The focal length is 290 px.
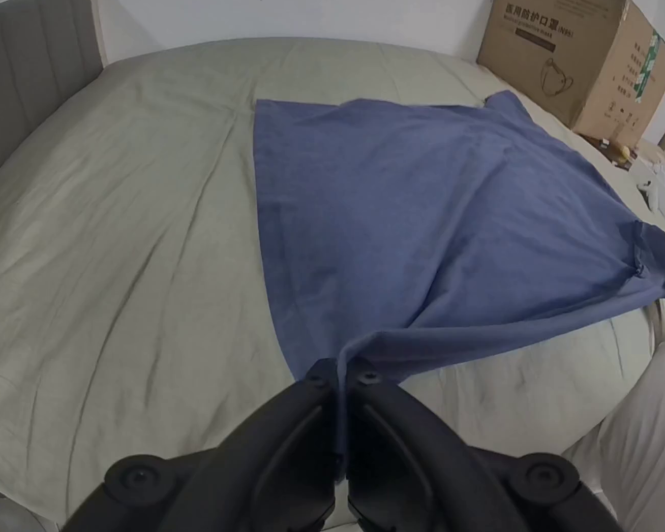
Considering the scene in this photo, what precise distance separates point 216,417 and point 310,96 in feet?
1.60

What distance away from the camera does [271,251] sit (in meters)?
0.24

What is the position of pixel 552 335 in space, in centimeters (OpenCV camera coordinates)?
(20.1, 6.8, 21.2)

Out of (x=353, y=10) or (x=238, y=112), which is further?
(x=353, y=10)

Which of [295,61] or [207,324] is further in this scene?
[295,61]

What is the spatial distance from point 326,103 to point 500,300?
0.40 m

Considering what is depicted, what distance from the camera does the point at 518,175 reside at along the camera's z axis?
0.34 meters

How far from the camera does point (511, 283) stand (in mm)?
237

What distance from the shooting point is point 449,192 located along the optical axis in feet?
1.00

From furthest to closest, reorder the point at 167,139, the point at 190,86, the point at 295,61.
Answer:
the point at 295,61 > the point at 190,86 > the point at 167,139

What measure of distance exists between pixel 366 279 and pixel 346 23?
1.03m

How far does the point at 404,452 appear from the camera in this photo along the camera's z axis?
63 millimetres

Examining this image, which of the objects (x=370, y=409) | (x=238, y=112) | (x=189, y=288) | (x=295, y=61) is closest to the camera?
(x=370, y=409)

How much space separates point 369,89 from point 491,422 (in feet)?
1.86

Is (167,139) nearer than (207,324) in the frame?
No

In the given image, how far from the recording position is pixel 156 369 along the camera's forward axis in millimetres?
174

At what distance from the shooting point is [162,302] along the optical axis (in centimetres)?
20.4

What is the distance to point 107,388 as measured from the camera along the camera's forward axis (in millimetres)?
157

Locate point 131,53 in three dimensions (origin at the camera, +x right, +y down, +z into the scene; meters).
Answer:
(-0.738, -0.747, 0.680)

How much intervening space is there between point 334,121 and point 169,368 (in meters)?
0.36

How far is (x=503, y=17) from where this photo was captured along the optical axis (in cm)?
70.3

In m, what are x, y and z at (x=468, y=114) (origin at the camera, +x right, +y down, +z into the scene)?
(0.257, -0.282, 0.453)

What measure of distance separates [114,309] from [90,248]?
8.7 cm
